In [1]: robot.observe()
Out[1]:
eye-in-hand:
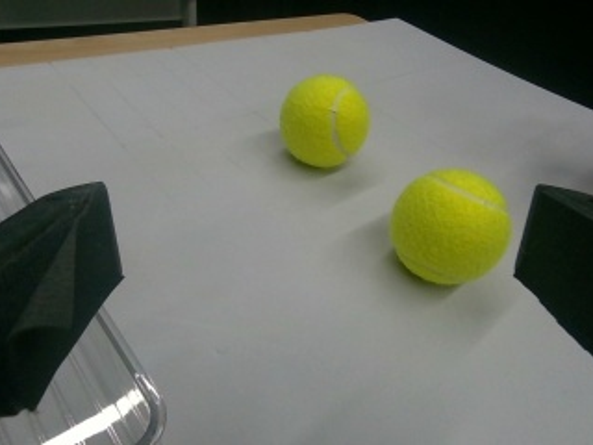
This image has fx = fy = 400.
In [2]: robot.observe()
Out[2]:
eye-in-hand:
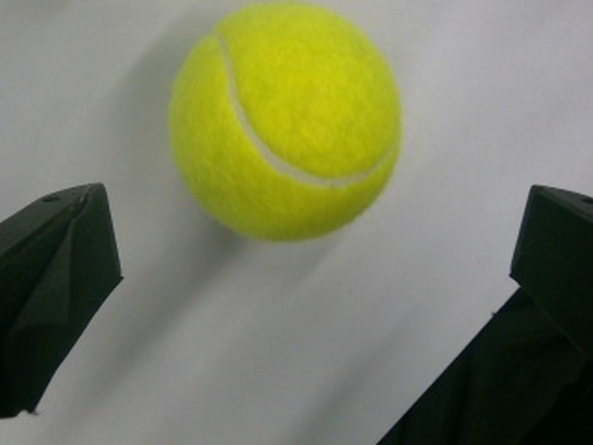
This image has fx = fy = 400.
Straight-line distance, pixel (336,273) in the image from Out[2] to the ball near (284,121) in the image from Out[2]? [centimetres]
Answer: 9.6 centimetres
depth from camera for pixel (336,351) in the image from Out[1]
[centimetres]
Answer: 20.1 centimetres
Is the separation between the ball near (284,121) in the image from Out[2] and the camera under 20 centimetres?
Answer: yes
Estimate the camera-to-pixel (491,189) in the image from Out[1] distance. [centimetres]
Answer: 21.9 centimetres
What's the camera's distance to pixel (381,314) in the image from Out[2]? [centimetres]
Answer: 18.4 centimetres
